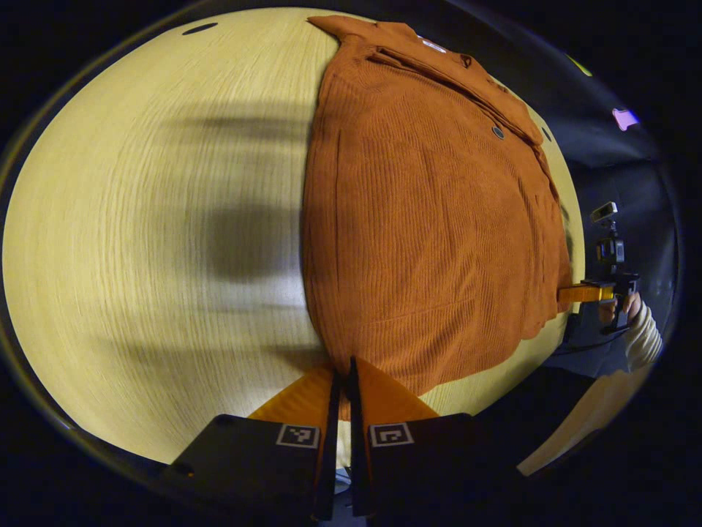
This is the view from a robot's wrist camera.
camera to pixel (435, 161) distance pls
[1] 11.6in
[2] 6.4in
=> [2]
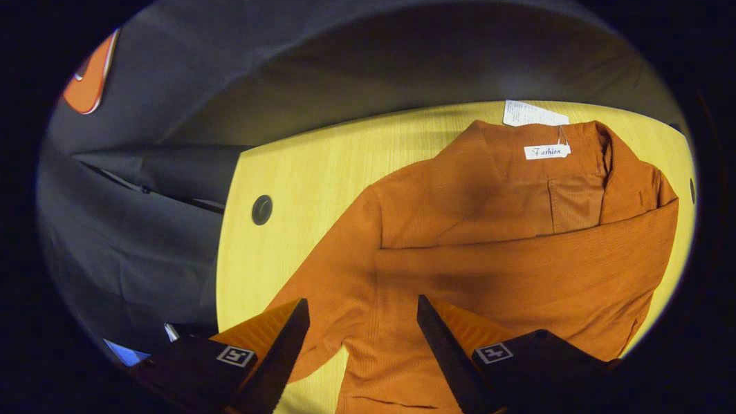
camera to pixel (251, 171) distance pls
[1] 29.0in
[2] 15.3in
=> [2]
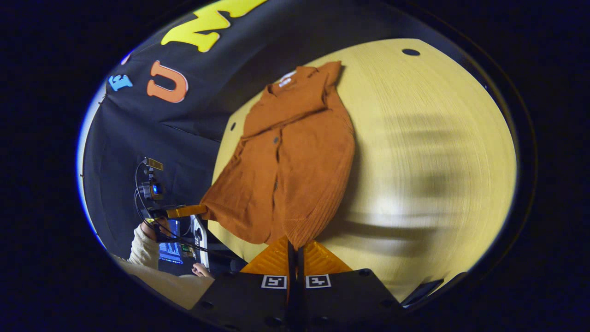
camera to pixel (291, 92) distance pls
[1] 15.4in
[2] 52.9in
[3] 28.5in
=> [1]
